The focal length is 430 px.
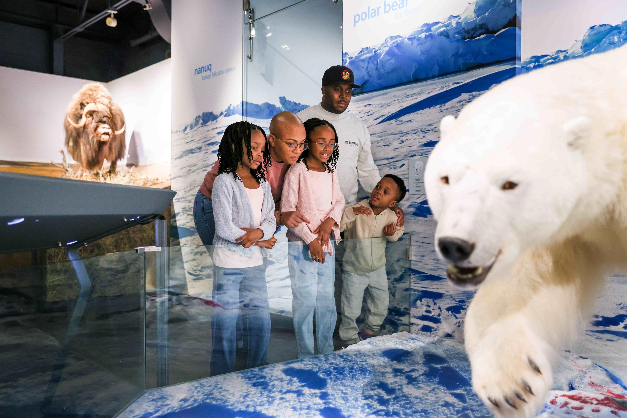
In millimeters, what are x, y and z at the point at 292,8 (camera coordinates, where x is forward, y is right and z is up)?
(3824, -187, 1768)

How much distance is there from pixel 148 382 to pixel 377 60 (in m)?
2.37

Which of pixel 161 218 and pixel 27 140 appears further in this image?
pixel 27 140

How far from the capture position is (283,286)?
206cm

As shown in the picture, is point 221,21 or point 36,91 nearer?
point 221,21

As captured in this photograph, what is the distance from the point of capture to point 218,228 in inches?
75.7

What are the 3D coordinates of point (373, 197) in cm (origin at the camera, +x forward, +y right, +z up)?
(274, 38, 7)

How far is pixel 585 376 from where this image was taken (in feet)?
6.62

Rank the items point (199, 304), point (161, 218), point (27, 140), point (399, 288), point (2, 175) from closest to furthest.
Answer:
point (2, 175)
point (161, 218)
point (199, 304)
point (399, 288)
point (27, 140)

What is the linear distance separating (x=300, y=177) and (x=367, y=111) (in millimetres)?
1035

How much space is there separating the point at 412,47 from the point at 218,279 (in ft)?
6.30

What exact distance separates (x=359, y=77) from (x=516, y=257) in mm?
2680

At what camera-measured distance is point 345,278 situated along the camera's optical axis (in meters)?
2.38

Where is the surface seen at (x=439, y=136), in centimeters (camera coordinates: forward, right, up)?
(270, 78, 45)

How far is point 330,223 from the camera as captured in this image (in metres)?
2.29

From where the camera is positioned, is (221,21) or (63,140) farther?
(63,140)

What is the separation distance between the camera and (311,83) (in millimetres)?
3951

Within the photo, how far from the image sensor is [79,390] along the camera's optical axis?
1351mm

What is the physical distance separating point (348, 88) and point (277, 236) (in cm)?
168

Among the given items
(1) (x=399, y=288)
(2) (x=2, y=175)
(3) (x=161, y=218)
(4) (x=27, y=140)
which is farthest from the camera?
(4) (x=27, y=140)

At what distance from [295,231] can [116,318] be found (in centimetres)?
97

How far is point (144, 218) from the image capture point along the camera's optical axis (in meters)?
1.33

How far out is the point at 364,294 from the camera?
96.7 inches
